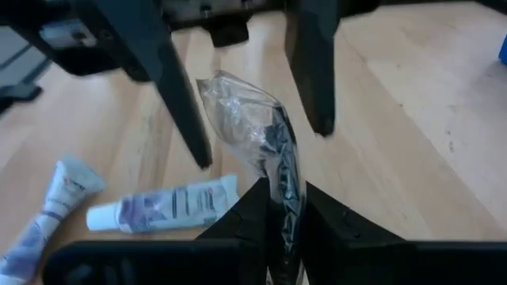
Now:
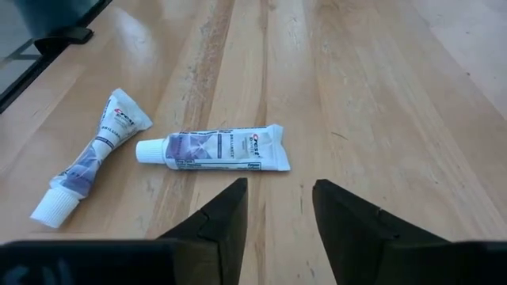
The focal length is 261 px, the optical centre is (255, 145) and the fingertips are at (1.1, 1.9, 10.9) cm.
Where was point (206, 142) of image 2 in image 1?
[160, 202]
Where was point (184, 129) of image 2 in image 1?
[139, 188]
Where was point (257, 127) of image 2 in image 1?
[211, 179]
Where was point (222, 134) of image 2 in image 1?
[176, 193]
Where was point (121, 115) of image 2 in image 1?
[70, 184]
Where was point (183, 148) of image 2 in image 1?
[137, 212]
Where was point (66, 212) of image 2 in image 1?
out of view
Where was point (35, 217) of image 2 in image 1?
out of view
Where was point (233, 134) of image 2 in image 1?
[188, 191]
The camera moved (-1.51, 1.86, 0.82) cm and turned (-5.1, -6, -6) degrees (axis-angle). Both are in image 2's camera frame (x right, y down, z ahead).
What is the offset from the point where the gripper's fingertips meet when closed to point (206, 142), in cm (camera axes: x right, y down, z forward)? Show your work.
Same point in image 1: (160, 202)
Lens distortion: small
With the camera's turn undone = (160, 202) rotated by (5.1, 6, 6) degrees = (187, 168)
Shift in y = 168 - 142 = 26 px
Pixels from centre = 168 - 145 = 23 px
Depth = (focal length * move down - pixels from centre * move ahead) / shift = (261 * 1.86 - 23 * 0.82) / 26 = (485.46 - 18.86) / 26 = 466.6 / 26 = 17.9 cm
Right of the camera = (x - centre x) * depth / focal length = (206 - 255) * 17.9 / 261 = -3.4 cm
Down from the camera = (y - centre y) * depth / focal length = (142 - 145) * 17.9 / 261 = -0.2 cm
Offset = (right, down, depth) - fingertips = (-3.4, -0.2, 17.9) - (1.1, 1.9, 10.9) = (-4.5, -2.1, 7.0) cm
Is that point where the fingertips would close? no
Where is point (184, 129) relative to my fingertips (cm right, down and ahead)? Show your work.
Same point in image 1: (139, 188)
Lens distortion: small
With the camera's turn undone = (139, 188) rotated by (5.1, 6, 6) degrees = (169, 153)
Shift in y = 153 - 129 = 24 px
Pixels from centre = 153 - 145 = 8 px
Depth = (focal length * move down - pixels from centre * move ahead) / shift = (261 * 1.86 - 8 * 0.82) / 24 = (485.46 - 6.56) / 24 = 478.9 / 24 = 20.0 cm
Right of the camera = (x - centre x) * depth / focal length = (184 - 255) * 20.0 / 261 = -5.4 cm
Down from the camera = (y - centre y) * depth / focal length = (129 - 145) * 20.0 / 261 = -1.2 cm
Offset = (right, down, depth) - fingertips = (-5.4, -1.2, 20.0) - (1.1, 1.9, 10.9) = (-6.5, -3.1, 9.1) cm
Is that point where the fingertips would close? no
